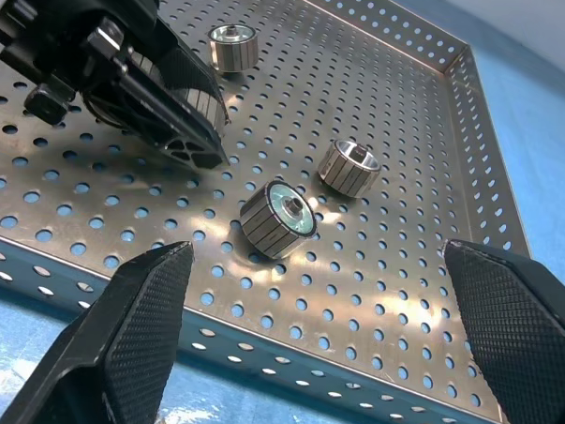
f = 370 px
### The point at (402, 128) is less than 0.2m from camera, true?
no

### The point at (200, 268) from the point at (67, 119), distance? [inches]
They're about 4.2in apart.

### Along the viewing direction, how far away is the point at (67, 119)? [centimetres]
That's 18.9cm.

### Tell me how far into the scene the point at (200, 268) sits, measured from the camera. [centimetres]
17.2cm or so.

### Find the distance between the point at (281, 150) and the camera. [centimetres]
About 24.5cm.

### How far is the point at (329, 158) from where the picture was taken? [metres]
It's roughly 0.231m from the lens.

